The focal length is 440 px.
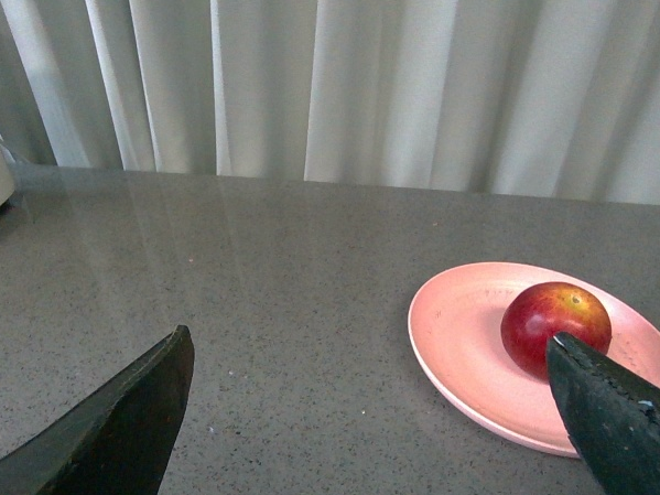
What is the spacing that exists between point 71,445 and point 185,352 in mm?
34

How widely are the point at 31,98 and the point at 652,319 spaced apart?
0.962m

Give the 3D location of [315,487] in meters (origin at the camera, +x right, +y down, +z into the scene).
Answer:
(-0.010, 0.164, 0.297)

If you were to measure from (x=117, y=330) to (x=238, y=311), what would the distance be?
12.0cm

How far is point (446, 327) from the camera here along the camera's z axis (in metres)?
0.429

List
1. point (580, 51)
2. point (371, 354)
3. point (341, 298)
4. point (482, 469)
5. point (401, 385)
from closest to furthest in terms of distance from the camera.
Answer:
point (482, 469), point (401, 385), point (371, 354), point (341, 298), point (580, 51)

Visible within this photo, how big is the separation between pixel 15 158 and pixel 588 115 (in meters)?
0.984

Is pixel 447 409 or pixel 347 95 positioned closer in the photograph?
pixel 447 409

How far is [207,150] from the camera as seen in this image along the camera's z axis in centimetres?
76.6

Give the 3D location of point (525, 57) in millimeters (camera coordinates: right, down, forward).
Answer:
(273, -265, 616)

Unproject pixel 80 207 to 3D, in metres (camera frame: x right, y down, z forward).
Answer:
(-0.385, -0.061, 0.671)

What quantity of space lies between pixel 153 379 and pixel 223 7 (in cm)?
62.4

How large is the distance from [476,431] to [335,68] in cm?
50.2

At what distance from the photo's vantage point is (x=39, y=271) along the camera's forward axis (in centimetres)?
52.0

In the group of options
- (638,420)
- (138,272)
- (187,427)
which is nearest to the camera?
(638,420)

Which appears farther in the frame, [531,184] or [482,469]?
[531,184]

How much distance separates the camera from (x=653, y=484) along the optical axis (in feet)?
0.234

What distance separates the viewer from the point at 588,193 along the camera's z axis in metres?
0.714

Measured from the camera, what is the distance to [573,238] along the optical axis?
585 millimetres

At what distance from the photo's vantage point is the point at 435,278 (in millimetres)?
465

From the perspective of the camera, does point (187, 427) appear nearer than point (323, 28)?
Yes

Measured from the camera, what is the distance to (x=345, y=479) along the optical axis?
0.992ft

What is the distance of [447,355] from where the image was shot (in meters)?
0.399
